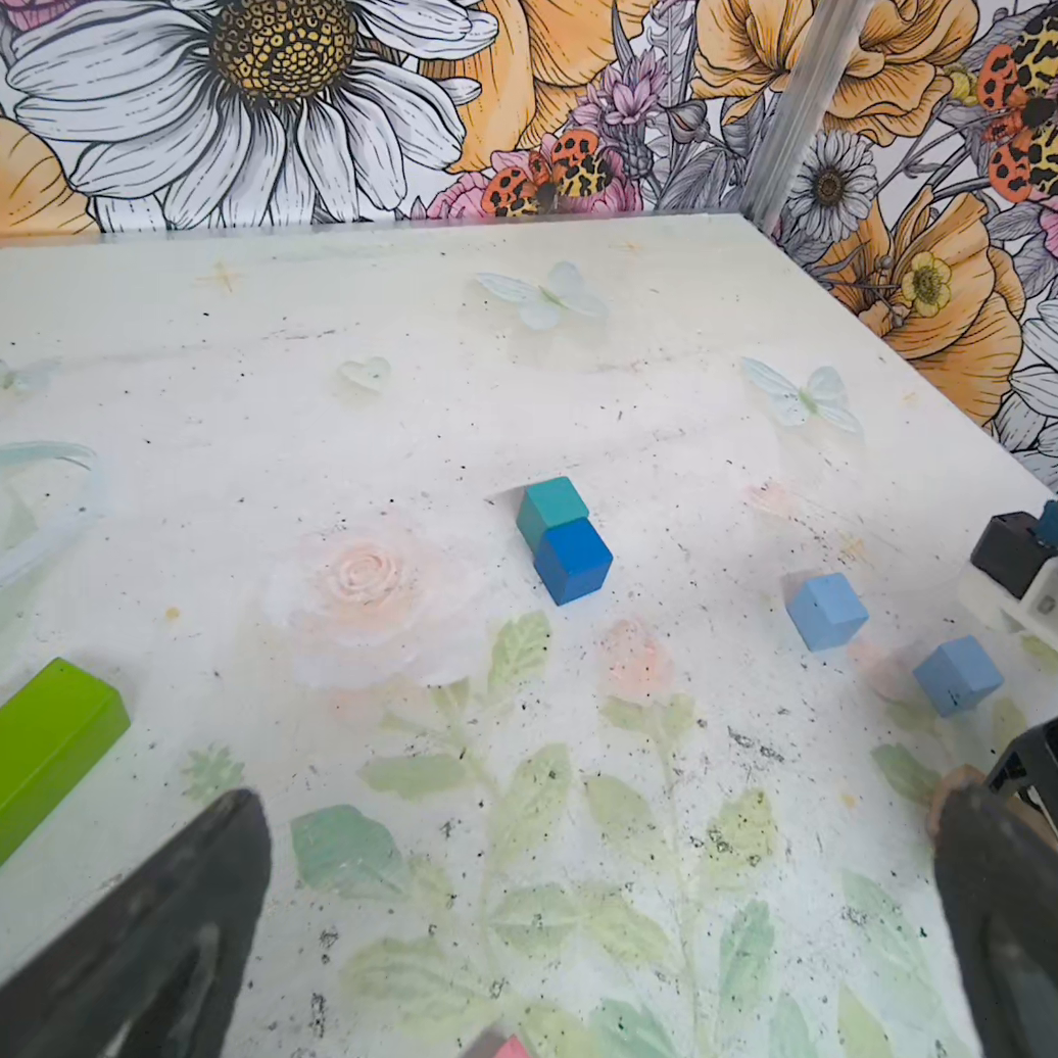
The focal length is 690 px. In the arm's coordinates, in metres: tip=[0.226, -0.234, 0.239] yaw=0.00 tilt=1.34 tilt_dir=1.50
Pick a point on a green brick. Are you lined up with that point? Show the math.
Green brick: at (11, 766)
Going straight down, the gripper lands: below the picture
Error right in the picture ≈ -0.163 m
Error up in the picture ≈ 0.080 m
Picture right, in the arm's axes = (cos(yaw), sin(yaw)) = (cos(0.00), sin(0.00)) = (1.000, 0.000)
Picture up, in the arm's axes = (-sin(yaw), cos(yaw)) = (0.000, 1.000)
Move = error right · picture right + error up · picture up = -0.163 · (1.000, 0.000) + 0.080 · (0.000, 1.000) = (-0.163, 0.080) m
Goal = tip + move = (0.226, -0.234) + (-0.163, 0.080) = (0.063, -0.154) m
Length of the move = √((-0.163)² + 0.080²) = 0.182 m
Lined up (within 0.02 m)? 0.182 ≥ 0.02, so no
